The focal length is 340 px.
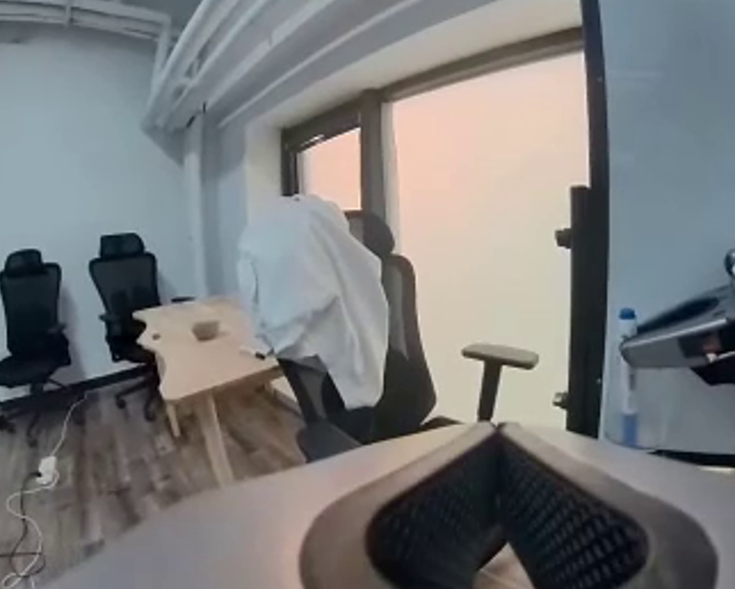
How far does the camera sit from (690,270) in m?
0.241

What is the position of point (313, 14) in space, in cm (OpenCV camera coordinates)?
(-29.8, -112.0, 121.2)

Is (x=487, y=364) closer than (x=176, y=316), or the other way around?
(x=487, y=364)

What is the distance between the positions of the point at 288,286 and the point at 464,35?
3.298 ft

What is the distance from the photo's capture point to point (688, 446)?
0.868 feet

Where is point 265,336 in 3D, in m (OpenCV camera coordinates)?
(-0.234, 0.097, 0.829)

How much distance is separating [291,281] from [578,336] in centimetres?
65.0

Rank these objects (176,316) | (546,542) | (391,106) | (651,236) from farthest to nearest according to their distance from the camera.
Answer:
(176,316) > (391,106) > (651,236) > (546,542)

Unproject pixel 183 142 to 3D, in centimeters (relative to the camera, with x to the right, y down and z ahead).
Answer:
(-151.3, -113.7, 262.9)

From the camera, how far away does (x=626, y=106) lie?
0.248 m

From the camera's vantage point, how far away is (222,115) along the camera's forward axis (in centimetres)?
241.7

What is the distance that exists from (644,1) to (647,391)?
1.437ft

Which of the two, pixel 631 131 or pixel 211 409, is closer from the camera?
pixel 631 131

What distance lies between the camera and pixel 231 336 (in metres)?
1.356

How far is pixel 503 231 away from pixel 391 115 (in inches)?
32.11

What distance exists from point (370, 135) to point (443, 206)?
0.540 metres

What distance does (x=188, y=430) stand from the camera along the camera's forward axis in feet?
6.816

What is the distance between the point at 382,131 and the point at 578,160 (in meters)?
0.985

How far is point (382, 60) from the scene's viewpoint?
1.230 meters

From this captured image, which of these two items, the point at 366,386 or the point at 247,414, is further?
the point at 247,414

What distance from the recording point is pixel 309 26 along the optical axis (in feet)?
4.354

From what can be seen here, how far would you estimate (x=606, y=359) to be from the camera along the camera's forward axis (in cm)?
31.5

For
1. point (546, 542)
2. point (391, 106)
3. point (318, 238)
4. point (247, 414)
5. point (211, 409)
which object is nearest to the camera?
point (546, 542)
